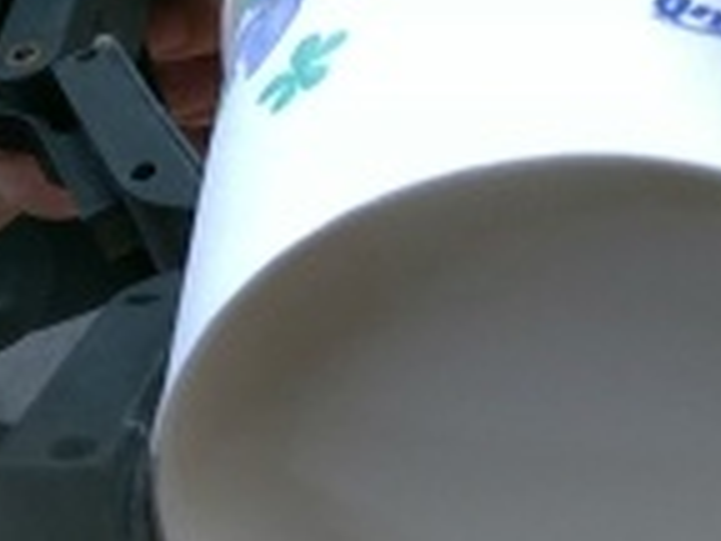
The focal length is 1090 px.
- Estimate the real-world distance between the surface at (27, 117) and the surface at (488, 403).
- 10 cm.
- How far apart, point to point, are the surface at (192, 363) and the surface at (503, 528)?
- 2 cm.
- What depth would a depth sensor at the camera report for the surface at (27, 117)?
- 14 cm.
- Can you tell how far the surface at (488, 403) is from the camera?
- 7 cm.
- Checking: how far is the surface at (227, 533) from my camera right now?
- 7 cm.
